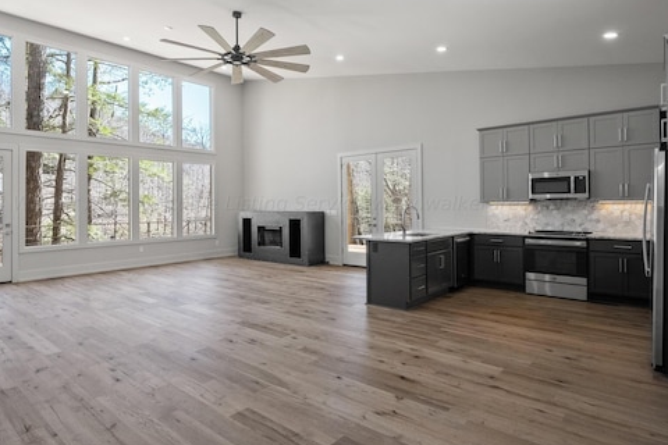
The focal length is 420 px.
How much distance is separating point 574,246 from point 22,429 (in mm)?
5734

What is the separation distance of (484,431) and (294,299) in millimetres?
3219

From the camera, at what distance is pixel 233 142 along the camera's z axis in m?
9.47

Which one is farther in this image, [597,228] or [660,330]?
[597,228]

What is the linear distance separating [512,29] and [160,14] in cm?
449

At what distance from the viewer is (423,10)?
4.41 meters

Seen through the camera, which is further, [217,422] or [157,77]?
[157,77]

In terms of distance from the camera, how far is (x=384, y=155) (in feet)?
25.2

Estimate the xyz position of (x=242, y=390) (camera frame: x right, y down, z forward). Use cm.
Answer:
(-59, 106, 266)

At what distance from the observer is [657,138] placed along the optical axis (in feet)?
17.2

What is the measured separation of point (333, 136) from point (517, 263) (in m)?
4.13

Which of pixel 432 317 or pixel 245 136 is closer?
pixel 432 317

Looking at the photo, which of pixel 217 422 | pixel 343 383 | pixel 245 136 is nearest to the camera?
pixel 217 422

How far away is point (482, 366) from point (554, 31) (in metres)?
3.71

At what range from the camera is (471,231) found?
6411mm

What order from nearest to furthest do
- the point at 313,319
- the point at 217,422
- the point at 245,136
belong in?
the point at 217,422 < the point at 313,319 < the point at 245,136

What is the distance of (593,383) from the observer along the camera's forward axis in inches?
117

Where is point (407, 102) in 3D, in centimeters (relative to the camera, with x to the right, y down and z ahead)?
(125, -212, 737)

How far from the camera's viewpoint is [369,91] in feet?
25.7

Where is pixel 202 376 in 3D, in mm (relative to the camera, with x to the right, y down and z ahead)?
(-914, 1056, 2850)

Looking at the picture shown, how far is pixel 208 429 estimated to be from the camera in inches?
86.4

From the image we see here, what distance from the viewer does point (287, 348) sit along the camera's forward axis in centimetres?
345

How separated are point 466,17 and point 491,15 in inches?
9.6
